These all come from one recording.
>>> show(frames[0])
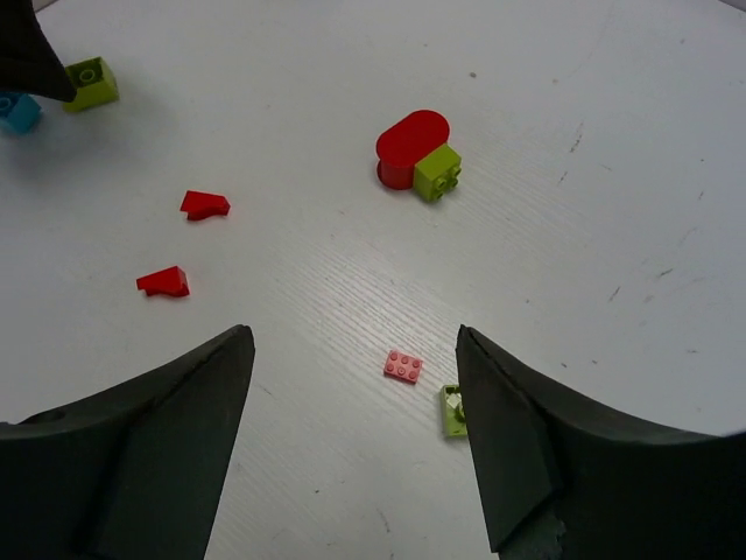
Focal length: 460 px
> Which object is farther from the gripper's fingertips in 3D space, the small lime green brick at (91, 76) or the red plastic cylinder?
small lime green brick
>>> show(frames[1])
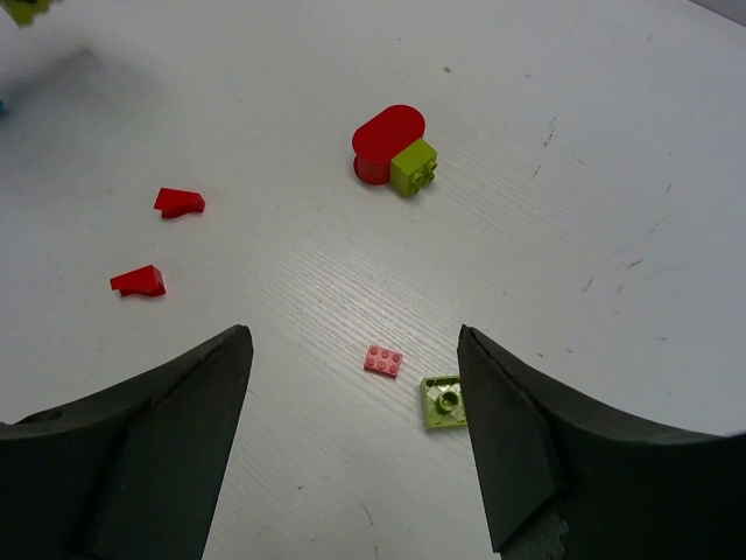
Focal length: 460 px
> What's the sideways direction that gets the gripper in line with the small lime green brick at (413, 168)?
right
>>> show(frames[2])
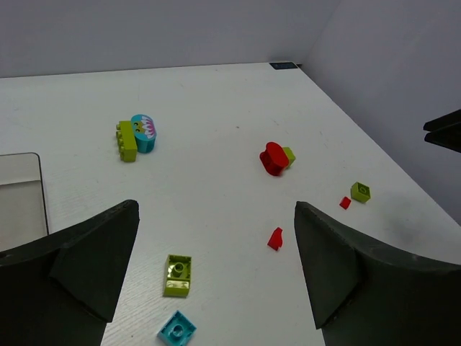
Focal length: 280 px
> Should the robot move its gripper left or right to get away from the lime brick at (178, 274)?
right
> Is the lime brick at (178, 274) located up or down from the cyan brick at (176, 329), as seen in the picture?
up
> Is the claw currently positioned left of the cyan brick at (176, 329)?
no
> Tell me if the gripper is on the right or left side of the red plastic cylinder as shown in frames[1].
left
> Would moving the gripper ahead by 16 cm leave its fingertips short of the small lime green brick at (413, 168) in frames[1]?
yes
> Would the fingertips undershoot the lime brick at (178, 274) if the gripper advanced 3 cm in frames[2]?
yes
